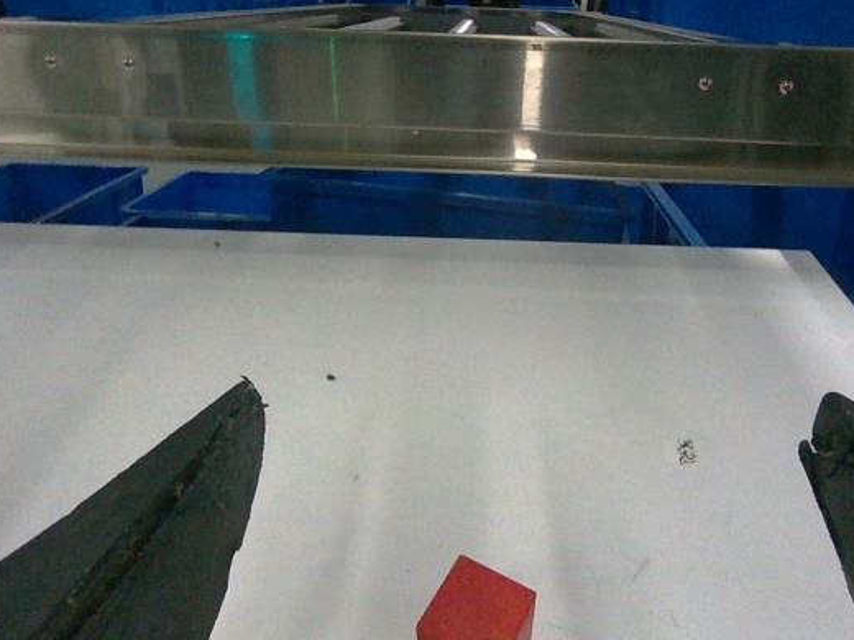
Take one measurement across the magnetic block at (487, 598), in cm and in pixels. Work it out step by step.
Actual size ~ 3.9 cm
Edge pixels: (434, 598), (534, 598)
Apparent size = 534 - 434 = 100 px
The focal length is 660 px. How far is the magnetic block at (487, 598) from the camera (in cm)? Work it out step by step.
Distance = focal length * actual size / apparent size = 660 * 3.9 / 100 = 25.7 cm
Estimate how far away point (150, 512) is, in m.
0.07
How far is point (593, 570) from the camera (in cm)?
30.4
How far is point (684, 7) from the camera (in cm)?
92.2
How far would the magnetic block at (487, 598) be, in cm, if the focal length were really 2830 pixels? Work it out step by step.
Distance = focal length * actual size / apparent size = 2830 * 3.9 / 100 = 110.4 cm
